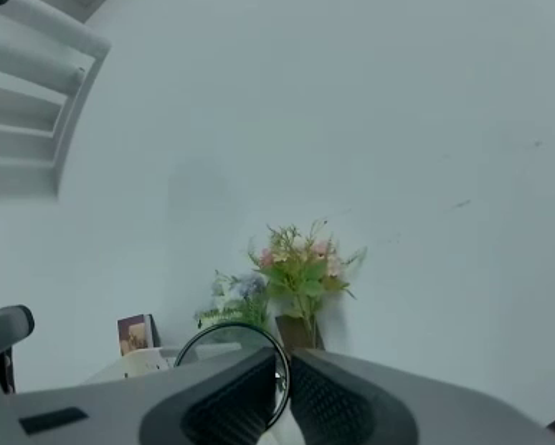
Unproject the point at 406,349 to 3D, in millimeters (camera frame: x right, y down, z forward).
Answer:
(285, 275, 384)

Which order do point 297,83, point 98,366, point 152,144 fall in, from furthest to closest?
1. point 98,366
2. point 152,144
3. point 297,83

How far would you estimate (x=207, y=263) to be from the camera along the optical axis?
51.2 cm

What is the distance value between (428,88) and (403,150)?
16.5cm

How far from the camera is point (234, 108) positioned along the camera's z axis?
0.49 metres

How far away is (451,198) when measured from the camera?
0.37 meters

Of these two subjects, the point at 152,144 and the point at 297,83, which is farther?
the point at 152,144

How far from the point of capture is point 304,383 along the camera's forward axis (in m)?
0.08

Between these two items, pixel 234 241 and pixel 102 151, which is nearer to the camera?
pixel 234 241

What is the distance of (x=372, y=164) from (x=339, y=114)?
129 mm

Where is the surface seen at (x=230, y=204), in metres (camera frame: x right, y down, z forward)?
(-0.109, -0.042, 0.495)

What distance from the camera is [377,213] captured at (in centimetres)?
41.3

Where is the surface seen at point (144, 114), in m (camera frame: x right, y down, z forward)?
(-0.403, -0.335, 0.570)

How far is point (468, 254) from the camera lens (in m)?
0.36

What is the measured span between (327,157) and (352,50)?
271mm

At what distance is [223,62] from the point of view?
500 mm

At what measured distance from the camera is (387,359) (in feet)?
1.29

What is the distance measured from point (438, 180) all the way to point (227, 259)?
0.49 meters

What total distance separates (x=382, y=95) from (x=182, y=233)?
0.57 meters

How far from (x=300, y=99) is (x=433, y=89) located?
0.981 ft

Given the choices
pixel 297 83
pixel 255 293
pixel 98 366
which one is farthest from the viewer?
pixel 98 366

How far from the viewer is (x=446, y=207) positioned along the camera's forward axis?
0.38 meters

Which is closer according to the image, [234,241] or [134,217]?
[234,241]
